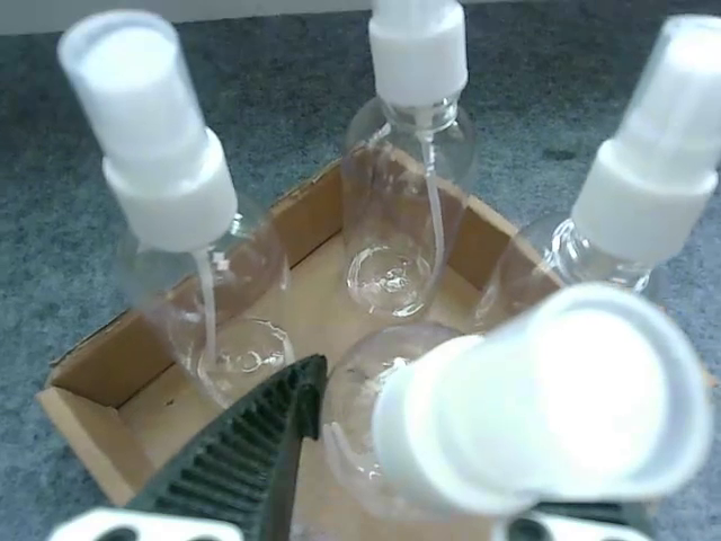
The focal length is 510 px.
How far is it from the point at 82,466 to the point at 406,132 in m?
0.159

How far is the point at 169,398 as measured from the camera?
0.623 feet

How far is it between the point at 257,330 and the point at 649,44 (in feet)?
1.049

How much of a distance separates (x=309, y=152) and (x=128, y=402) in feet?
0.465

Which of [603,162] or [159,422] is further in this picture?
[159,422]

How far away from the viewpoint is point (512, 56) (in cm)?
30.6

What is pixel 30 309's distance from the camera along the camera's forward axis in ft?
0.678

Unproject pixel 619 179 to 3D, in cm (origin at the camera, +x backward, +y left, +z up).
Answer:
(-9.9, -4.8, 1.8)

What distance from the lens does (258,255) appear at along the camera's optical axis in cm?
12.1

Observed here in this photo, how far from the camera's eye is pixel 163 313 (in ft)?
0.386

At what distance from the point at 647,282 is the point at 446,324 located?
0.106 metres

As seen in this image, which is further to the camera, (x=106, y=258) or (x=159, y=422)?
(x=106, y=258)

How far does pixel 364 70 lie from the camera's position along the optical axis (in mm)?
292

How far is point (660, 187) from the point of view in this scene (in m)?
0.095

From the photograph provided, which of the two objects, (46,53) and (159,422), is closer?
(159,422)

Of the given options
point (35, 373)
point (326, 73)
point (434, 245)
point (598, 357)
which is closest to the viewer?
point (598, 357)

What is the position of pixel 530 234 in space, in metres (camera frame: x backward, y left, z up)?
(-0.133, -0.041, 0.009)

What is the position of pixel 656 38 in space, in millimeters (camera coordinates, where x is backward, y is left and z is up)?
(-326, -181, 149)

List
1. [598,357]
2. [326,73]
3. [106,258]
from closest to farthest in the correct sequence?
[598,357]
[106,258]
[326,73]

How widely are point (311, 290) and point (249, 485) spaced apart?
13.8 cm

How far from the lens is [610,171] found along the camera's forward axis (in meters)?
0.101

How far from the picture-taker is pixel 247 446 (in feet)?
0.278
